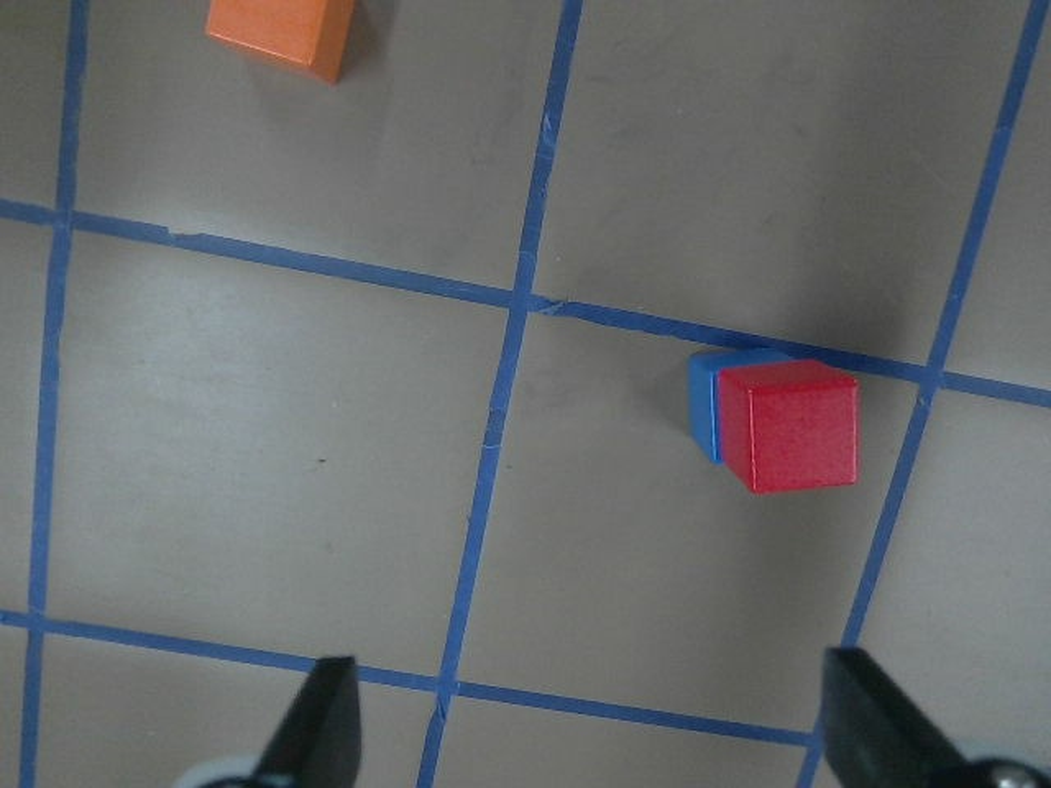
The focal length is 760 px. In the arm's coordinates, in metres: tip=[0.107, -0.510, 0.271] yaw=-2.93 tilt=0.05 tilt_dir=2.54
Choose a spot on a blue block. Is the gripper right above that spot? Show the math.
Blue block: at (706, 365)
Where the gripper would land: (532, 422)
Gap right in the image ≈ 0.091 m
Gap up in the image ≈ 0.035 m
Image right, in the arm's axes = (cos(yaw), sin(yaw)) = (cos(-2.93), sin(-2.93)) = (-0.978, -0.210)
Image up, in the arm's axes = (-sin(yaw), cos(yaw)) = (0.210, -0.978)
Move = gap right · image right + gap up · image up = 0.091 · (-0.978, -0.210) + 0.035 · (0.210, -0.978) = (-0.082, -0.053) m
New position = tip + move = (0.107, -0.510) + (-0.082, -0.053) = (0.025, -0.563) m
Length of the move = √((-0.082)² + (-0.053)²) = 0.098 m
Lined up (within 0.02 m)? 0.098 ≥ 0.02, so no
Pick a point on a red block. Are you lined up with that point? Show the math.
Red block: at (790, 411)
Where the gripper would land: (532, 422)
Gap right in the image ≈ 0.111 m
Gap up in the image ≈ 0.021 m
Image right, in the arm's axes = (cos(yaw), sin(yaw)) = (cos(-2.93), sin(-2.93)) = (-0.978, -0.210)
Image up, in the arm's axes = (-sin(yaw), cos(yaw)) = (0.210, -0.978)
Move = gap right · image right + gap up · image up = 0.111 · (-0.978, -0.210) + 0.021 · (0.210, -0.978) = (-0.104, -0.044) m
New position = tip + move = (0.107, -0.510) + (-0.104, -0.044) = (0.003, -0.554) m
Length of the move = √((-0.104)² + (-0.044)²) = 0.113 m
Lined up (within 0.02 m)? 0.113 ≥ 0.02, so no
